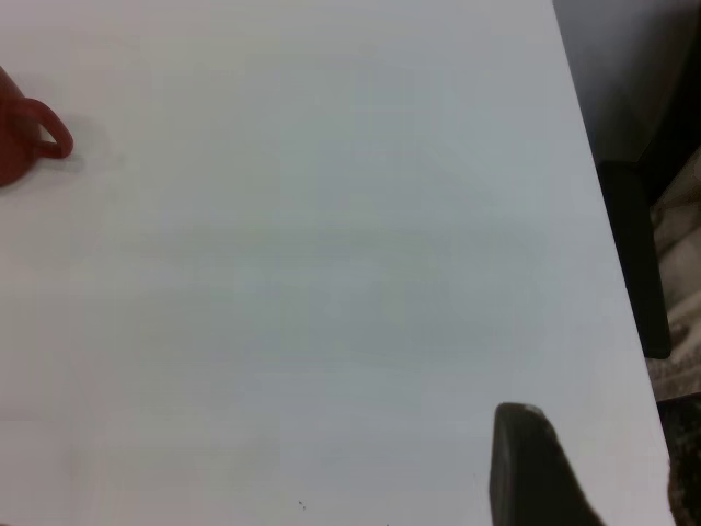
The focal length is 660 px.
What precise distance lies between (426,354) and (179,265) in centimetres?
20.5

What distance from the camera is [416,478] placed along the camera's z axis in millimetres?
448

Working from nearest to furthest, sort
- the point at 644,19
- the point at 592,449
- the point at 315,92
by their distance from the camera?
the point at 592,449 < the point at 315,92 < the point at 644,19

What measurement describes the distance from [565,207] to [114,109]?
1.319 feet

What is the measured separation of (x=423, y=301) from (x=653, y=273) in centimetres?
37.0

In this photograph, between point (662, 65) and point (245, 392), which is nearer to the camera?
point (245, 392)

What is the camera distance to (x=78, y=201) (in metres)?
0.56

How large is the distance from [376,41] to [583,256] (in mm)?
286

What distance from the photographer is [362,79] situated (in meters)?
0.62

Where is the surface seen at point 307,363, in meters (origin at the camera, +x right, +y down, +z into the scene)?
(-0.027, 0.069, 0.486)

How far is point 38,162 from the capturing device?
1.878 feet

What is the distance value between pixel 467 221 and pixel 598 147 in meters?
0.58

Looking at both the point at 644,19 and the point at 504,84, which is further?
the point at 644,19

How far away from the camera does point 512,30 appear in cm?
64.8

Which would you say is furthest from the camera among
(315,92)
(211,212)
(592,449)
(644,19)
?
(644,19)

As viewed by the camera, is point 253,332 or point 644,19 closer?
point 253,332

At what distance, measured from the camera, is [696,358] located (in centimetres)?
76.2

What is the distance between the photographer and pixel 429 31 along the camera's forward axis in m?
0.65

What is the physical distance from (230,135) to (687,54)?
58.7 cm

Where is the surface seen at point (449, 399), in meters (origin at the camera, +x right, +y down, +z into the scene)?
(0.075, 0.093, 0.474)

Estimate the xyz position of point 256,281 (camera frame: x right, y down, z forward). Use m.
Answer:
(-0.068, 0.010, 0.519)

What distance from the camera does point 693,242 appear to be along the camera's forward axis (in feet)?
2.67

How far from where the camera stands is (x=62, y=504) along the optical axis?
44.1 cm
